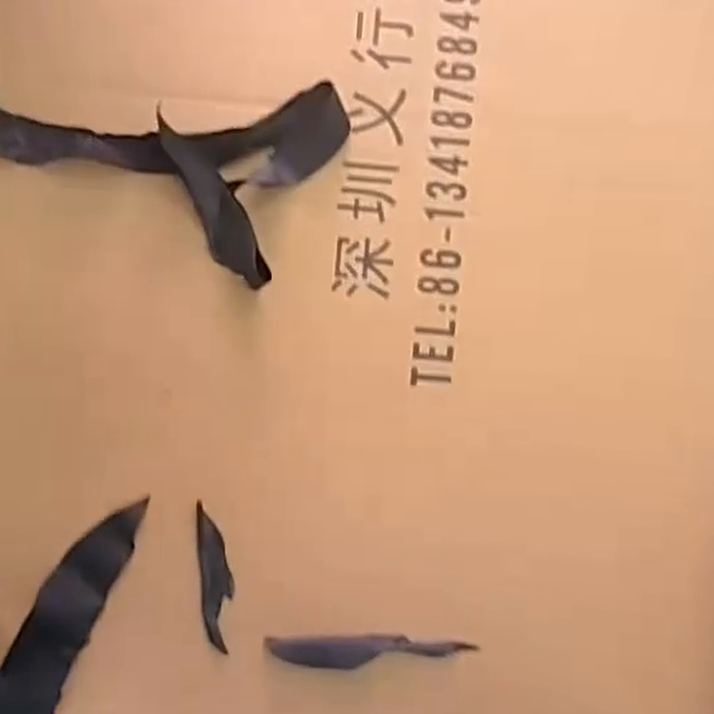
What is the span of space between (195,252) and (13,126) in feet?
0.339

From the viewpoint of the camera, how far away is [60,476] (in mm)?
333

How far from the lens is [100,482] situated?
13.27 inches

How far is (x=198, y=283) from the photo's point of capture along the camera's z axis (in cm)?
35.6

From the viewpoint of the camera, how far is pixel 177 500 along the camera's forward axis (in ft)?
1.119

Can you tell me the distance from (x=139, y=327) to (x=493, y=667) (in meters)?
0.243

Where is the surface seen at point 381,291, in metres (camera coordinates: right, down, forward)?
(0.011, -0.030, 0.369)

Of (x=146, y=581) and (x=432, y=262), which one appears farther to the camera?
(x=432, y=262)

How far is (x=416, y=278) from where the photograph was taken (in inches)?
14.60

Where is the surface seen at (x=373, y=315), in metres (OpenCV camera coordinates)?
(0.007, -0.019, 0.367)

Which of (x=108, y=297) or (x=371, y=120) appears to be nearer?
(x=108, y=297)

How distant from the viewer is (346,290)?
0.366 metres

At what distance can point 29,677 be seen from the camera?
32.3cm

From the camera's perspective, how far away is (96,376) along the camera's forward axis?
0.340 metres

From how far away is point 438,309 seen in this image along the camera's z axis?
369mm

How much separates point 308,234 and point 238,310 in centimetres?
5.0

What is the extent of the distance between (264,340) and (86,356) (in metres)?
0.082

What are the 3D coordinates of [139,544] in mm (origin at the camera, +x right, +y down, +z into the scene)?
(-100, 86, 338)

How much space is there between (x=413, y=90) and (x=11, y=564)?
292 mm
